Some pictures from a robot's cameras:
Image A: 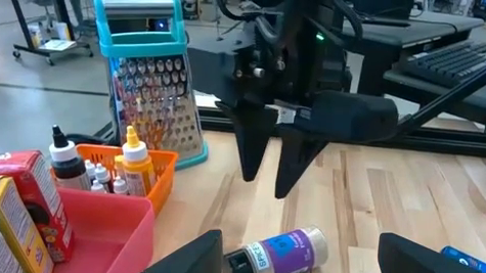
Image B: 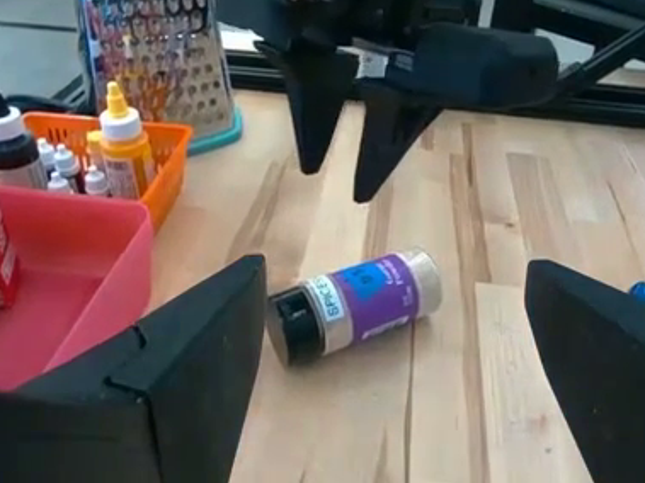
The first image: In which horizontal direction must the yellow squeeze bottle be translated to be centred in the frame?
right

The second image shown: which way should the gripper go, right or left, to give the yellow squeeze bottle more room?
right

